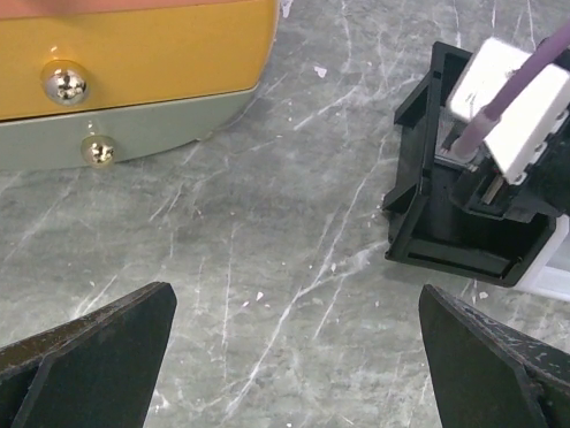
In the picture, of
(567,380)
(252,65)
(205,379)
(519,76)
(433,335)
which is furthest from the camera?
(205,379)

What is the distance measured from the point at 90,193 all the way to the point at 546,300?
417 millimetres

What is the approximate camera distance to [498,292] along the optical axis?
403 mm

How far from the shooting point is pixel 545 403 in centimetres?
6.7

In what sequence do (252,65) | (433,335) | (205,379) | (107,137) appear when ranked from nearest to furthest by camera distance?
(433,335)
(252,65)
(107,137)
(205,379)

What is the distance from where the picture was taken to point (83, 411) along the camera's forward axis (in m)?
0.092

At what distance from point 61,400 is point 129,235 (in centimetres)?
28.8

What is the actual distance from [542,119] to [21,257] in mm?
354

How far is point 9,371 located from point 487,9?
1.873 feet

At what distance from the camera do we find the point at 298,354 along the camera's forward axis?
0.355 metres

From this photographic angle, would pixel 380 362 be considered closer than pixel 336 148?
Yes

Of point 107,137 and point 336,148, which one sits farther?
point 336,148

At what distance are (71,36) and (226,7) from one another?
74 millimetres

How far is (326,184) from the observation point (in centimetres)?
40.4

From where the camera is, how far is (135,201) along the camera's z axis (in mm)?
369

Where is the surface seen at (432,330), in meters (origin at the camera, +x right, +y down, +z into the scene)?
(0.044, 0.035, 0.129)

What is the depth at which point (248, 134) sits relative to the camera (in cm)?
40.5

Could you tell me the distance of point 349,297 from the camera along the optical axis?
0.377 meters

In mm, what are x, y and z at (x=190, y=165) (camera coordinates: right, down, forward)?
(-78, -41, 386)

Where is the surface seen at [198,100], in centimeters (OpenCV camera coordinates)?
(-5.5, -7.3, 30.1)

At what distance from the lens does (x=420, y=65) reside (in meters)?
0.464

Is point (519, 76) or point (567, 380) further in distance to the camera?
point (519, 76)

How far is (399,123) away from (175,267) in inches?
9.57
